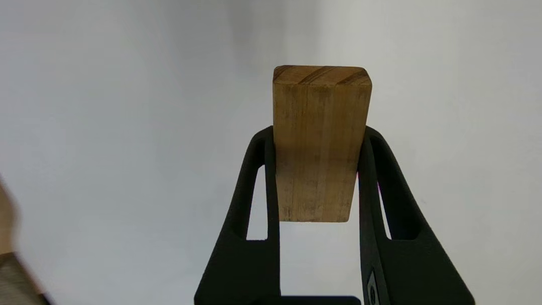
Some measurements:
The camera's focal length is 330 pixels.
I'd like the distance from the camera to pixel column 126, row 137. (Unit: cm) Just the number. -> 31.7
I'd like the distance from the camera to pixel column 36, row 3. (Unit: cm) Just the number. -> 25.4
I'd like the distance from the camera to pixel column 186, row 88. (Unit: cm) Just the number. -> 29.7
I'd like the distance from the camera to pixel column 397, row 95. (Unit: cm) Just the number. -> 31.8
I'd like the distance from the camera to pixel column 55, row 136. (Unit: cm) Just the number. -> 31.0
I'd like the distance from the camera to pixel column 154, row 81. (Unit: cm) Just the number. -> 29.1
